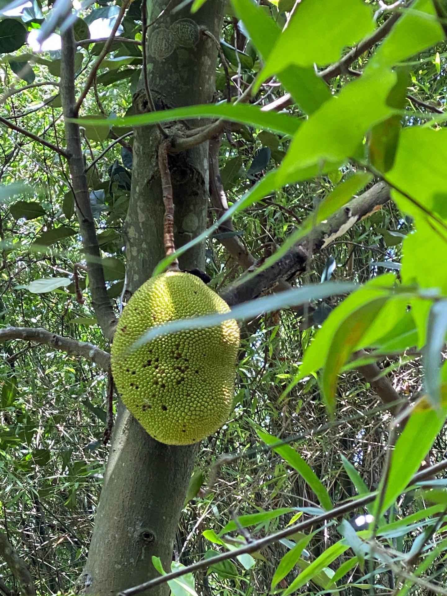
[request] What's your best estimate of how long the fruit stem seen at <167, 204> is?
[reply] Roughly 0.9ft at its longest.
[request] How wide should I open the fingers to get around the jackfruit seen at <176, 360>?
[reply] Best guess: 0.8ft.
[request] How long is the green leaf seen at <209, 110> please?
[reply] Somewhere around 0.7ft.
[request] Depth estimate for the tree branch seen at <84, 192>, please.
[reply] It's about 6.3ft away.
